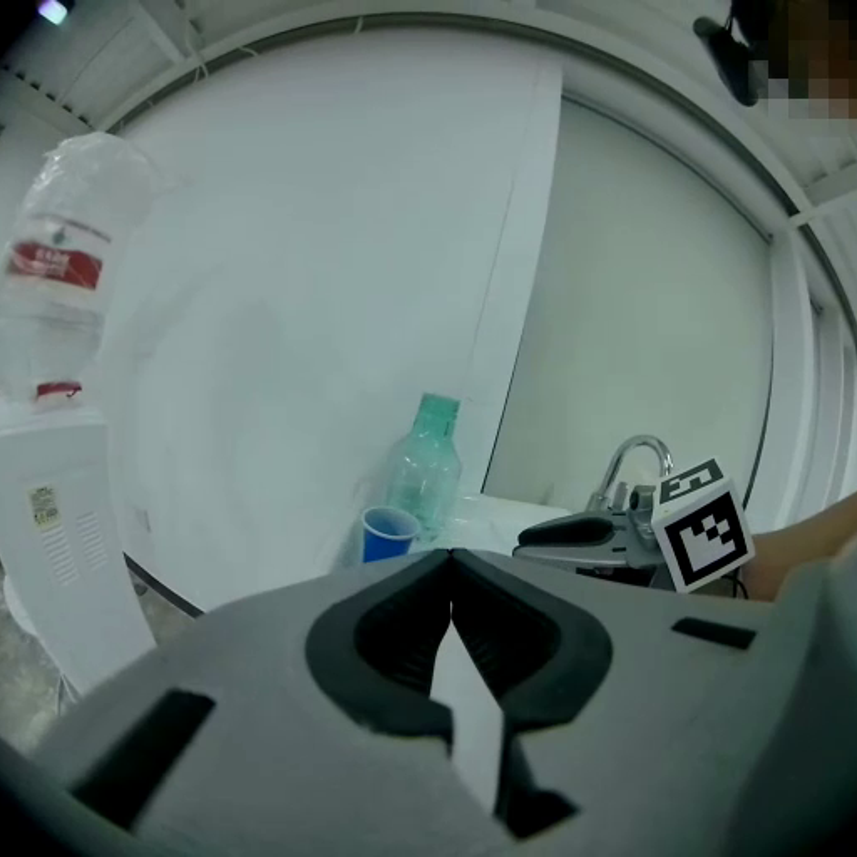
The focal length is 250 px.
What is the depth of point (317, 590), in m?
0.069
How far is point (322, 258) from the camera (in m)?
0.481
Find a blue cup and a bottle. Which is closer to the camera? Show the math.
Blue cup: pixel (389, 528), depth ≈ 31.9 cm
Bottle: pixel (425, 466), depth ≈ 38.2 cm
Depths: 31.9 < 38.2
Closer to the camera: blue cup
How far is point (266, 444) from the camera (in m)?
0.522
